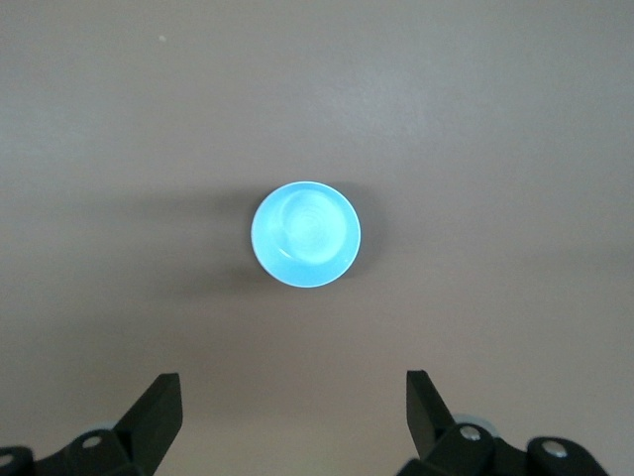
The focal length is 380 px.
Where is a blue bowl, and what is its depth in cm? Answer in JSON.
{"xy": [305, 234], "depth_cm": 46.8}
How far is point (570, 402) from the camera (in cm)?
51.6
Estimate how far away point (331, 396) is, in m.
0.519
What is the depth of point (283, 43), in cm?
41.8
